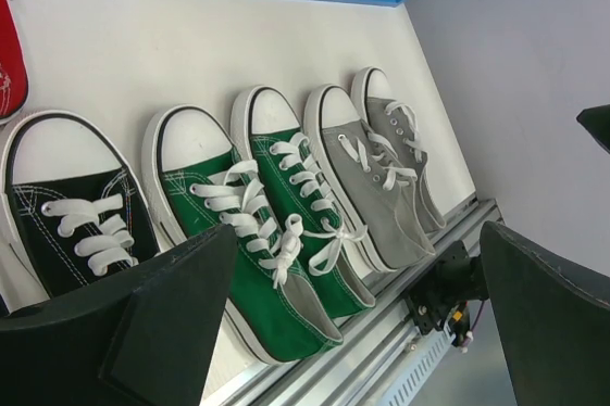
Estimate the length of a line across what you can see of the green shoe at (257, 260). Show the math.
Physical size ≈ 24.8 cm
Edge pixels: (154, 118), (323, 350)
Size in the image = √((323 − 154)² + (350 − 118)²) = 287 px
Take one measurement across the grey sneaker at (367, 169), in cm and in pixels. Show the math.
Physical size ≈ 24.4 cm
Edge pixels: (328, 85), (411, 264)
Size in the image = √((411 − 328)² + (264 − 85)²) = 197 px
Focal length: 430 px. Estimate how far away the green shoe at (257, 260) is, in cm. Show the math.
Distance from the camera = focal length × physical size ÷ size in the image = 430 × 24.8 ÷ 287 = 37.2 cm
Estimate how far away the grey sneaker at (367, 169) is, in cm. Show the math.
Distance from the camera = focal length × physical size ÷ size in the image = 430 × 24.4 ÷ 197 = 53.3 cm
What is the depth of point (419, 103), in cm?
76.9
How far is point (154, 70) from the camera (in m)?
0.396
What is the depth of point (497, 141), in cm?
86.3
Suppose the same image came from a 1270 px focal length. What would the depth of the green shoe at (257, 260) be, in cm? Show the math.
Distance from the camera = focal length × physical size ÷ size in the image = 1270 × 24.8 ÷ 287 = 109.7 cm
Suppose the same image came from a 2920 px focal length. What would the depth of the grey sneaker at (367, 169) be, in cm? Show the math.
Distance from the camera = focal length × physical size ÷ size in the image = 2920 × 24.4 ÷ 197 = 361.7 cm
